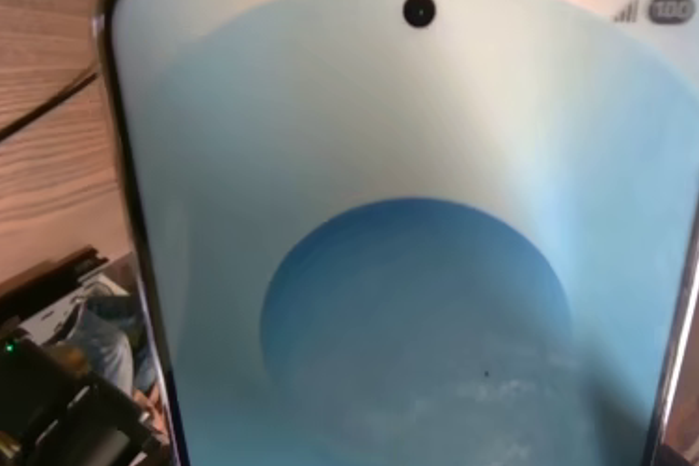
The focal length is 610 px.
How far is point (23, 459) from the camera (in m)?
0.43
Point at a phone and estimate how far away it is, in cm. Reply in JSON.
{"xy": [425, 127], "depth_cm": 6.8}
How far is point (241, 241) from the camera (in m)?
0.07
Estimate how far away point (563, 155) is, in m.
0.07
